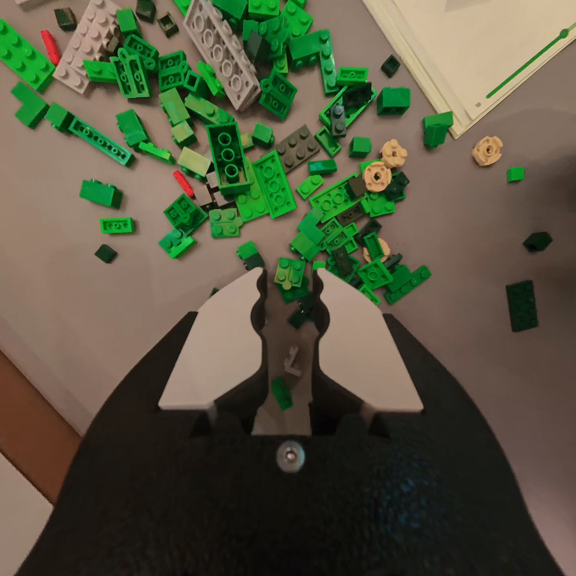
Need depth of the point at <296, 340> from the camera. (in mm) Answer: Its depth is about 154 millimetres.
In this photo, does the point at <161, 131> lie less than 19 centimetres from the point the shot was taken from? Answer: yes
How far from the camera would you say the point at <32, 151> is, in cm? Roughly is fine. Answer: Estimated at 13 centimetres.
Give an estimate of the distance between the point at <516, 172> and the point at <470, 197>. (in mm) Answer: Around 30 millimetres, point to point.
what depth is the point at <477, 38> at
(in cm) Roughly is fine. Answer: 14 centimetres.
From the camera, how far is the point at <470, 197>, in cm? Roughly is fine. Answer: Roughly 15 centimetres.
